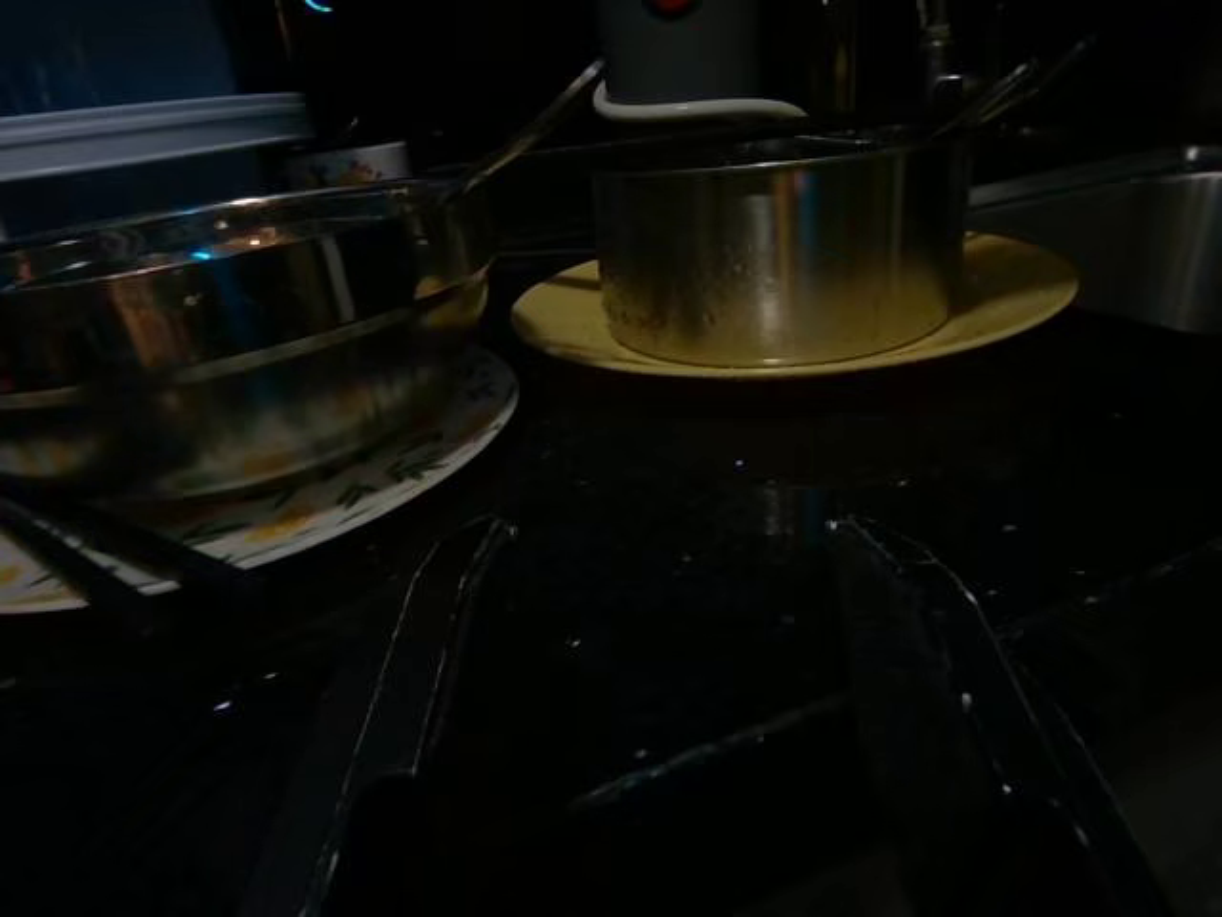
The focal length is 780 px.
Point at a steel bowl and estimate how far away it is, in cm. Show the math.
Pixel: (745, 237)
Edges: (601, 261), (961, 242)
Span in the image = √((961 − 601)² + (261 − 242)²) = 361 px
Real span ≈ 12.7 cm
Depth = focal length × real span ÷ span in the image = 780 × 12.7 ÷ 361 = 27.4 cm
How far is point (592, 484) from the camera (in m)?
0.206
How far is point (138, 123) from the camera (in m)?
0.352
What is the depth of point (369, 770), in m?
0.065
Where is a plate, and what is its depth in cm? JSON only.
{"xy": [1020, 285], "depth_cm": 27.9}
